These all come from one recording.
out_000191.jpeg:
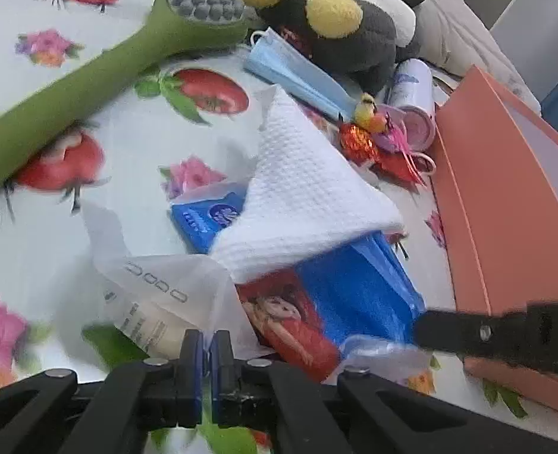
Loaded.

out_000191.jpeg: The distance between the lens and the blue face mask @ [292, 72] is 43 cm.
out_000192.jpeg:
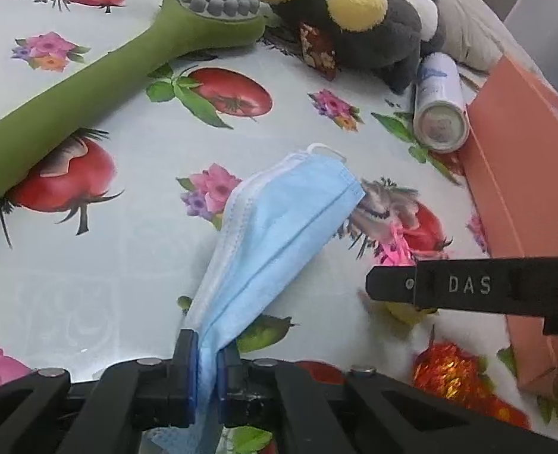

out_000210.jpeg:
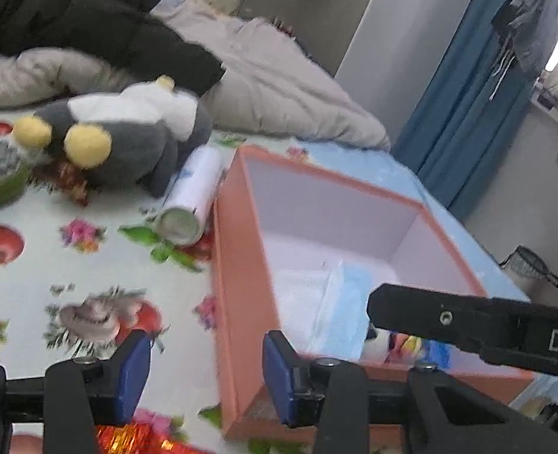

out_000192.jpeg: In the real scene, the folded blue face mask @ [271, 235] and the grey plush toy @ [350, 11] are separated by 29 cm, point to point.
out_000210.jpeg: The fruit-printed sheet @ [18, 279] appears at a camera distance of 39 cm.
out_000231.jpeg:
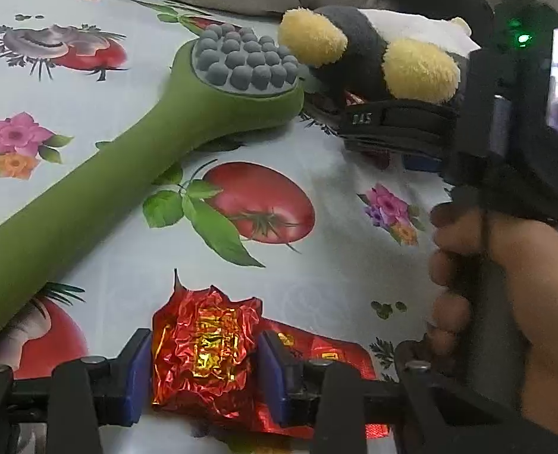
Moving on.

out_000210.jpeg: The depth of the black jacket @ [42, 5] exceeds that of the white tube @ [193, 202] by 11 cm.
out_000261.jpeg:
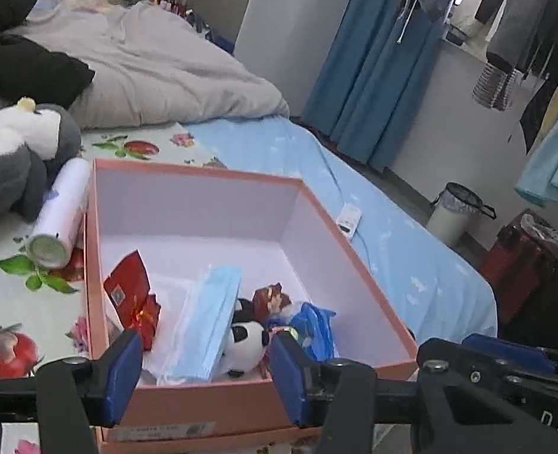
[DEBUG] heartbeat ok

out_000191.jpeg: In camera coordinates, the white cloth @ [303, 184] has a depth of 22 cm.
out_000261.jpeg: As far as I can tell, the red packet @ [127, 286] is 40 cm from the camera.
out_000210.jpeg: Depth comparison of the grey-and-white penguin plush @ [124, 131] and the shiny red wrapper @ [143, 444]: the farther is the grey-and-white penguin plush.
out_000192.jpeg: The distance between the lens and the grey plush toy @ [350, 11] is 38 cm.
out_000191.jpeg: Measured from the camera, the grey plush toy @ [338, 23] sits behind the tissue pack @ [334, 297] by 19 cm.
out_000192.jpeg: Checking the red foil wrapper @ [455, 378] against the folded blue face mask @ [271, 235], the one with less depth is the folded blue face mask.
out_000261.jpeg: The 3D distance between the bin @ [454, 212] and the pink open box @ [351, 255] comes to 182 cm.
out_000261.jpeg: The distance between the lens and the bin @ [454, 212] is 217 cm.
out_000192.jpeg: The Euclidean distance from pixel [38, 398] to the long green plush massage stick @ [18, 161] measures 16 cm.
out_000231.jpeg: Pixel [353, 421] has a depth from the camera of 8 cm.
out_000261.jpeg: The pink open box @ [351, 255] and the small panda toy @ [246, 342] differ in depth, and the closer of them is the small panda toy.
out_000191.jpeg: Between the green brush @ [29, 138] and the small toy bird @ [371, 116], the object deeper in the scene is the small toy bird.
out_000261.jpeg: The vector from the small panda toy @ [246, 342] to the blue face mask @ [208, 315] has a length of 5 cm.
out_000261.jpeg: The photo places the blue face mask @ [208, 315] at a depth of 44 cm.
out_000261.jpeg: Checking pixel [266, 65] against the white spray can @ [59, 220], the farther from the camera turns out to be pixel [266, 65].
